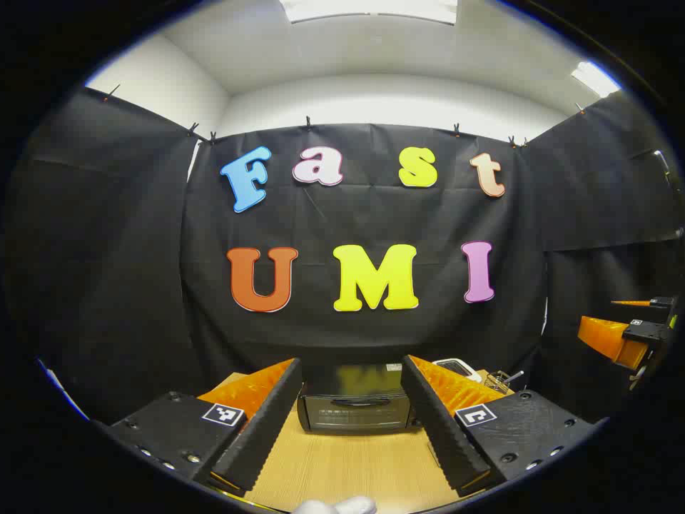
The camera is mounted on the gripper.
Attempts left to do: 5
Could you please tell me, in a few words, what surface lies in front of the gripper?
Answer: A light wooden tabletop
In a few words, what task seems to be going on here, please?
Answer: Possibly approaching or operating an oven
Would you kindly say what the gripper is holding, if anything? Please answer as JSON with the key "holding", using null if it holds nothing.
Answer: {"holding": null}
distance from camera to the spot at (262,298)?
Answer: Somewhere near 85.5 centimeters.
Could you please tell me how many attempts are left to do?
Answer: There are 5 attempts left to do.
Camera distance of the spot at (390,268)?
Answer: It's roughly 86.3 centimeters from the lens.
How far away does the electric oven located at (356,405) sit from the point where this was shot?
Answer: Looks like 40.5 centimeters.
